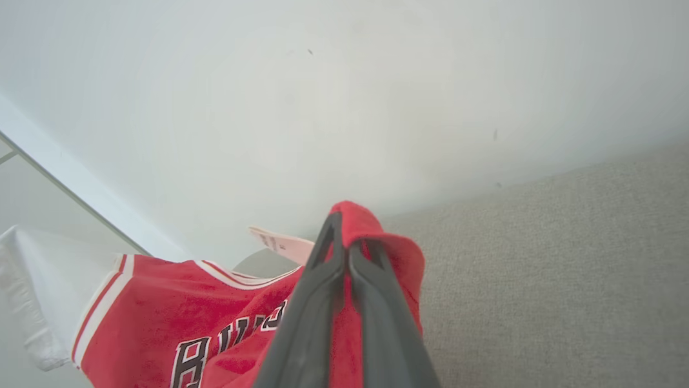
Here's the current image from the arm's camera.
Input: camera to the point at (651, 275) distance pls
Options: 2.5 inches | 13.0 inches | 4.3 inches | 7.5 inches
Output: 7.5 inches
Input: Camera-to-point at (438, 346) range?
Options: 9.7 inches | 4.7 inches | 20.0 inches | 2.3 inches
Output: 9.7 inches
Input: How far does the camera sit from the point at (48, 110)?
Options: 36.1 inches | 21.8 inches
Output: 36.1 inches
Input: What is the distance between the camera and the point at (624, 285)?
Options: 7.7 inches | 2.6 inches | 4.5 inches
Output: 7.7 inches
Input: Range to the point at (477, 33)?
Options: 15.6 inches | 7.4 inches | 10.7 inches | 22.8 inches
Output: 15.6 inches
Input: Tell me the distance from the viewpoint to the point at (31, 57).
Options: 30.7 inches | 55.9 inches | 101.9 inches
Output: 30.7 inches
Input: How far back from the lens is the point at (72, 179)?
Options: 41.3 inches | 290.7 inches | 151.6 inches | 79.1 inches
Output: 41.3 inches
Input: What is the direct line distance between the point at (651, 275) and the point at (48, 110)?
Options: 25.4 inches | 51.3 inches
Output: 51.3 inches
